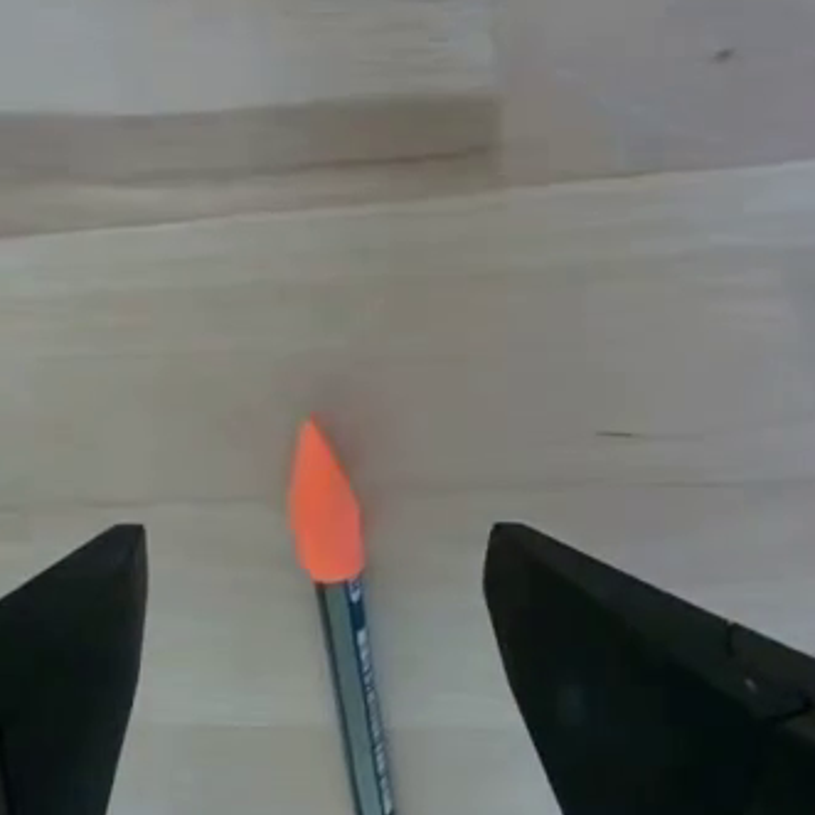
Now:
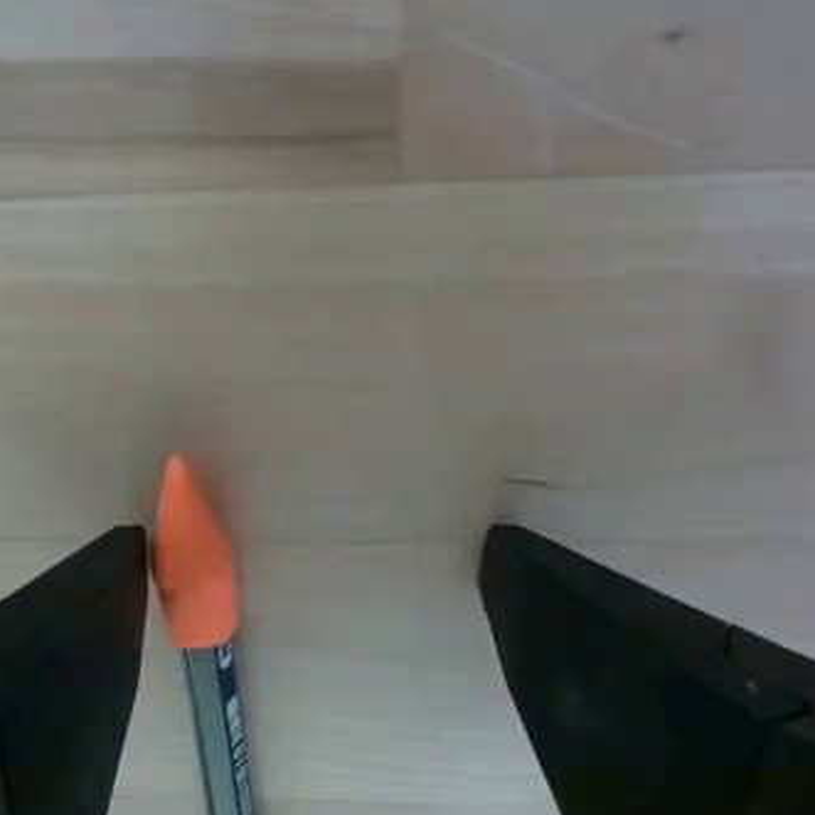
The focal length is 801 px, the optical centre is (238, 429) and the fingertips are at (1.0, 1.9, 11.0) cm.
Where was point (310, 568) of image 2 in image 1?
[430, 513]
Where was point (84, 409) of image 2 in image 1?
[243, 388]
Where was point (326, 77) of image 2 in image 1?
[438, 108]
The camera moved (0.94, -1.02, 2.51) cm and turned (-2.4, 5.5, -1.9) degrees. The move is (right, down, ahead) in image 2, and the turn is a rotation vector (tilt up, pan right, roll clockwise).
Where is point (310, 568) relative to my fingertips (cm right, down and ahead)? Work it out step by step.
In image 1: (430, 513)
Lens distortion: small
Corrected for the turn = (430, 513) rotated by (2.4, -5.5, 1.9) degrees = (347, 483)
Parallax in y = 483 − 568 = -85 px
Pixels from centre = 483 − 429 = 54 px
Depth = (focal length × move down − pixels from centre × move ahead) ÷ parallax = (801 × (-1.02) − 54 × 2.51) ÷ (-85) = (-817.02 − 135.54) ÷ (-85) = -952.56 ÷ (-85) = 11.2 cm
Right of the camera = (x − centre x) × depth ÷ focal length = (310 − 238) × 11.2 ÷ 801 = 1.0 cm
Down from the camera = (y − centre y) × depth ÷ focal length = (568 − 429) × 11.2 ÷ 801 = 1.9 cm
Offset = (right, down, depth) − fingertips = (1.0, 1.9, 11.2) − (1.0, 1.9, 11.0) = (0.0, 0.0, 0.2) cm
Between the fingers? yes
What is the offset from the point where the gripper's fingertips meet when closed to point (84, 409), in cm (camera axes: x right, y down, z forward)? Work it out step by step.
In image 1: (243, 388)
Lens distortion: small
Corrected for the turn = (243, 388) rotated by (2.4, -5.5, 1.9) degrees = (168, 353)
Parallax in x = 168 − 84 = 84 px
Pixels from centre = 168 − 238 = -70 px
Depth = (focal length × move right − pixels from centre × move ahead) ÷ parallax = (801 × 0.94 − (-70) × 2.51) ÷ 84 = (752.94 − (-175.7)) ÷ 84 = 928.64 ÷ 84 = 11.1 cm
Right of the camera = (x − centre x) × depth ÷ focal length = (84 − 238) × 11.1 ÷ 801 = -2.1 cm
Down from the camera = (y − centre y) × depth ÷ focal length = (409 − 429) × 11.1 ÷ 801 = -0.3 cm
Offset = (right, down, depth) − fingertips = (-2.1, -0.3, 11.1) − (1.0, 1.9, 11.0) = (-3.1, -2.2, 0.1) cm
Between the fingers? no
